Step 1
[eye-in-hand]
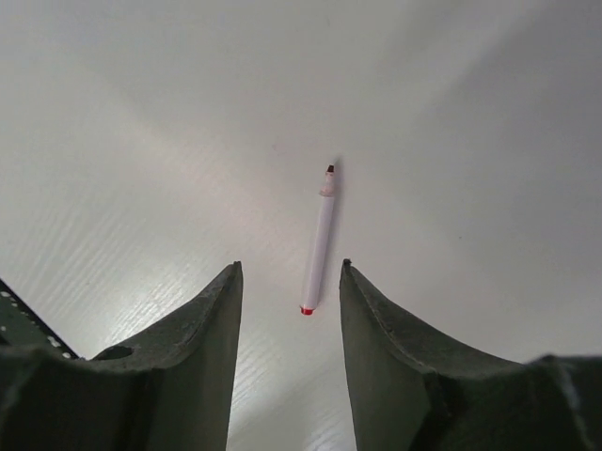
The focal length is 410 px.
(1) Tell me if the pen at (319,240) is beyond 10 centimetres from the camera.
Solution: Yes.
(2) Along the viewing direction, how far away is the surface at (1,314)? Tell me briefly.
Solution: I'd say 31.2 centimetres.
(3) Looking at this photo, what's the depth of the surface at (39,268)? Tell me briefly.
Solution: Maybe 28.9 centimetres.
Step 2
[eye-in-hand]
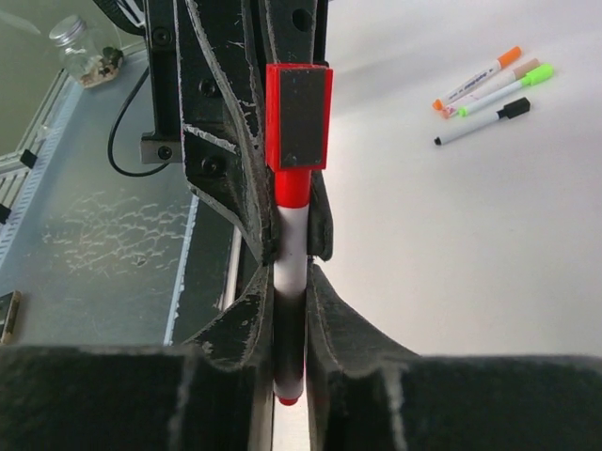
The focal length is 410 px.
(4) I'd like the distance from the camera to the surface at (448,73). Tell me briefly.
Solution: The surface at (448,73) sits about 50.9 centimetres away.
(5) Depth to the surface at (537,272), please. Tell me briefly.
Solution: Somewhere near 35.0 centimetres.
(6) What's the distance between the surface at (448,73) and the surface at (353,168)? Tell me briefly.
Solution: About 17.7 centimetres, straight-line.
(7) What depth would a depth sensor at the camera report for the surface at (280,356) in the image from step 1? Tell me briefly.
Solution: Somewhere near 25.4 centimetres.
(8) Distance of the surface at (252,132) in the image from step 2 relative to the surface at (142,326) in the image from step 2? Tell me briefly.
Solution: roughly 40.8 centimetres
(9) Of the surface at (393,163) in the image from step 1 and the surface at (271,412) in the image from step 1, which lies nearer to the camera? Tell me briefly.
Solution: The surface at (393,163) in the image from step 1 sits closer.
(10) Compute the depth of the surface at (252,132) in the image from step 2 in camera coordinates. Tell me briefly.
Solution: Roughly 11.6 centimetres from the viewpoint.
